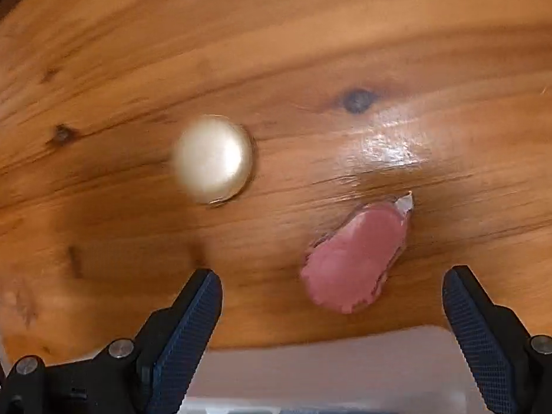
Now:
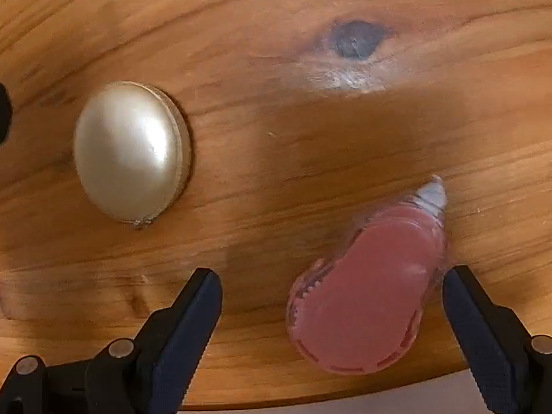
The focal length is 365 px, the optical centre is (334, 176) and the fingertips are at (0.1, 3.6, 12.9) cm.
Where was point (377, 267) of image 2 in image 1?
[358, 241]
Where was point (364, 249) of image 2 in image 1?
[352, 229]
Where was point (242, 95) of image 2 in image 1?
[287, 130]
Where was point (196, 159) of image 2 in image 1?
[257, 167]
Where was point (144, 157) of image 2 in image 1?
[225, 163]
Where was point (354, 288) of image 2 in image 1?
[343, 250]
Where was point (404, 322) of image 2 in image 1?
[374, 280]
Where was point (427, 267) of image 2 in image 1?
[393, 245]
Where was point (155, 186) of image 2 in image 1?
[230, 181]
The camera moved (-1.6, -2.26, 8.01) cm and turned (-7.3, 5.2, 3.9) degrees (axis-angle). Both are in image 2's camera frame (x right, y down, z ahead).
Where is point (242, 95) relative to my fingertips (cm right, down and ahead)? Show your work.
In image 1: (287, 130)
Lens distortion: too large to triangulate
Estimated depth: about 12.6 cm
Right of the camera: about -3.3 cm
Down from the camera: about -2.9 cm
Offset = (right, down, depth) - fingertips = (-3.3, -2.9, 12.6) - (0.1, 3.6, 12.9) = (-3.4, -6.5, -0.3) cm
Would the fingertips close on that exact spot? no
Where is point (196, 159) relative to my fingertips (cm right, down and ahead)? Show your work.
In image 1: (257, 167)
Lens distortion: small
With the camera's turn undone = (257, 167) rotated by (7.3, -5.2, -3.9) degrees = (219, 126)
Shift in y = 126 - 159 = -33 px
Pixels from centre = 126 - 176 = -50 px
Depth = (focal length * move down - pixels from centre * move ahead) / shift = (365 * (-2.26) - (-50) * 8.01) / (-33) = (-824.9 - (-400.5)) / (-33) = -424.4 / (-33) = 12.9 cm
Right of the camera: about -5.1 cm
Down from the camera: about -0.6 cm
Offset = (right, down, depth) - fingertips = (-5.1, -0.6, 12.9) - (0.1, 3.6, 12.9) = (-5.2, -4.2, 0.0) cm
Would the fingertips close on that exact spot? no
